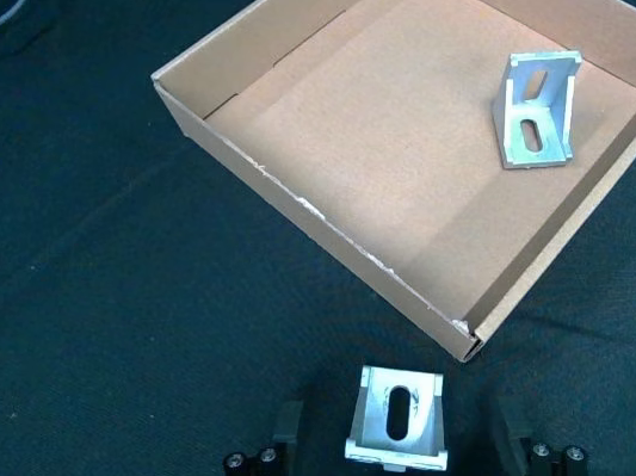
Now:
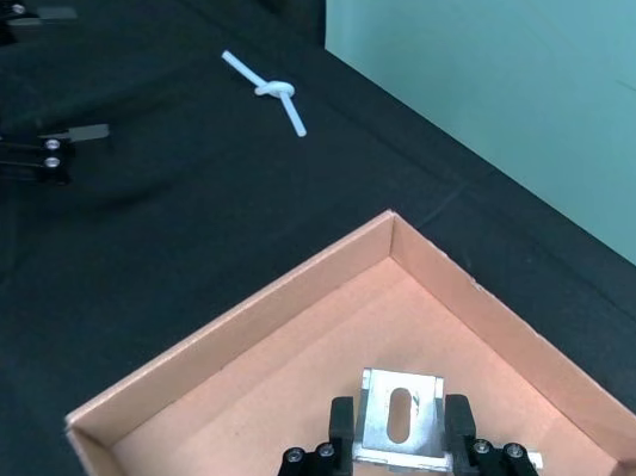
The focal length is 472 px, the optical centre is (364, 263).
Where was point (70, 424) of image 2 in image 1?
[156, 80]
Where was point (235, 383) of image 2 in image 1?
[289, 74]
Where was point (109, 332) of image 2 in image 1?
[164, 53]
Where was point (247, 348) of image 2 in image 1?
[294, 47]
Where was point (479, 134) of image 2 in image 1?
out of view
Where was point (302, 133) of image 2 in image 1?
out of view
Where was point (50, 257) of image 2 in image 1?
[90, 3]
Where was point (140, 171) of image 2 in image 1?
out of view
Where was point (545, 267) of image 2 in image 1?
out of view
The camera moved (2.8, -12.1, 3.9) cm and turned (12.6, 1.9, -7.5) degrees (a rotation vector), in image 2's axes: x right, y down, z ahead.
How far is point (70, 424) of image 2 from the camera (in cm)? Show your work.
Match in image 1: (156, 80)
Lens distortion: small
Corrected for the turn = (156, 80) rotated by (-12.6, -1.9, 7.5) degrees = (169, 165)
Parallax in y = 165 - 424 = -259 px
Pixels from centre = 165 - 263 = -98 px
Depth = (focal length * move down - pixels from centre * move ahead) / parallax = (472 * (-12.1) - (-98) * 3.9) / (-259) = (-5711.2 - (-382.2)) / (-259) = -5329 / (-259) = 20.6 cm
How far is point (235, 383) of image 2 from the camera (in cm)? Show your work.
Match in image 1: (289, 74)
Lens distortion: small
Corrected for the turn = (289, 74) rotated by (-12.6, -1.9, 7.5) degrees = (295, 177)
Parallax in y = 177 - 383 = -206 px
Pixels from centre = 177 - 263 = -86 px
Depth = (focal length * move down - pixels from centre * move ahead) / parallax = (472 * (-12.1) - (-86) * 3.9) / (-206) = (-5711.2 - (-335.4)) / (-206) = -5375.8 / (-206) = 26.1 cm
